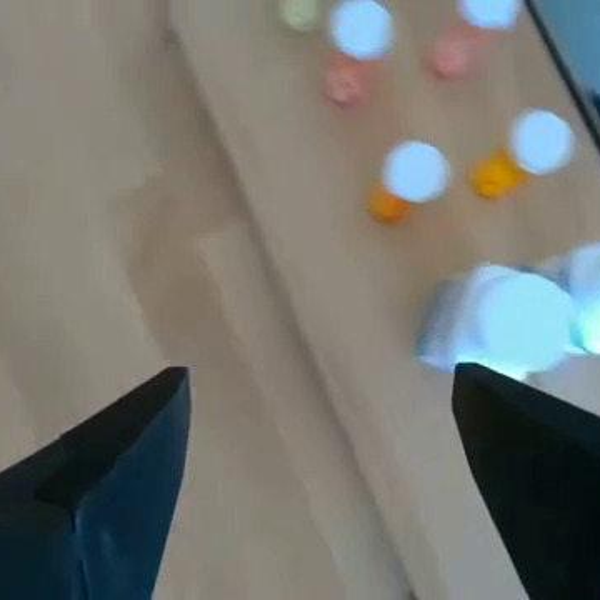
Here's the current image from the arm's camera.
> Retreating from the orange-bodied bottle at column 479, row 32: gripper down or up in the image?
down
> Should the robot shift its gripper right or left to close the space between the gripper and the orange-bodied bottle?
right
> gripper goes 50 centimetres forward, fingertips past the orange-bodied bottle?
yes
